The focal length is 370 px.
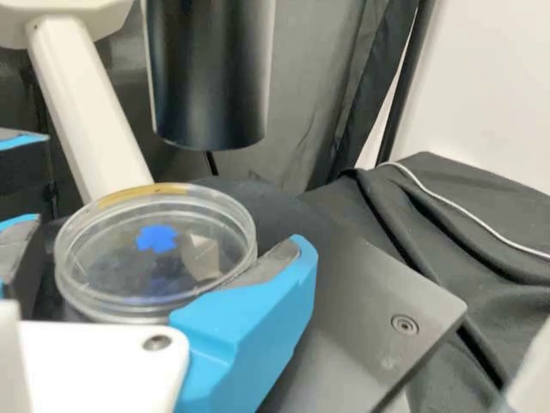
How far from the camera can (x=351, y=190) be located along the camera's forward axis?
0.69 metres

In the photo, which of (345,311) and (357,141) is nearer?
(345,311)

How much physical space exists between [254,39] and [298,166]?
886mm

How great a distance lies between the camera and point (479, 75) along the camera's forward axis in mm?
793

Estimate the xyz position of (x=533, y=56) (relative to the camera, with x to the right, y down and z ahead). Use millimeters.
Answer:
(482, -284, 716)

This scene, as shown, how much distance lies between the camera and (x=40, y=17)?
0.26 m

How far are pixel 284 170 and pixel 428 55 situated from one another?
0.43 meters

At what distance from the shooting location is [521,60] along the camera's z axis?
0.73 metres

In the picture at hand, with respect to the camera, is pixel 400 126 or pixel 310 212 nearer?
pixel 310 212

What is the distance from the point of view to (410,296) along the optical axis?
0.664 feet

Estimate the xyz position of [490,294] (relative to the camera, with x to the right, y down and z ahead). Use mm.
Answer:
(268, 112, 479)

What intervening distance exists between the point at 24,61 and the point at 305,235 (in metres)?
0.62

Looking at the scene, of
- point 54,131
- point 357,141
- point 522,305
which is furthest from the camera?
point 357,141

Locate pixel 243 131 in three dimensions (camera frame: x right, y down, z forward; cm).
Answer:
(-1.3, -2.8, 13.9)

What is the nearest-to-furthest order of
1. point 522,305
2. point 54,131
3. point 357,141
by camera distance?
1. point 522,305
2. point 54,131
3. point 357,141

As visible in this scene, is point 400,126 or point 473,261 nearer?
point 473,261

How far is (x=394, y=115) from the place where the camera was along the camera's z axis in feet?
2.98

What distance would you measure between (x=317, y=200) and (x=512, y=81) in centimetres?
47.2

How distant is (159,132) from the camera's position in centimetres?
14.3

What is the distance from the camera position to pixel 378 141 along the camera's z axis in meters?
1.00

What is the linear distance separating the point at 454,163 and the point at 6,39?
0.82 metres

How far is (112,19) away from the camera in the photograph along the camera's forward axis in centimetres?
30.6

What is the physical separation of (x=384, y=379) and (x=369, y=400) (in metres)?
0.01
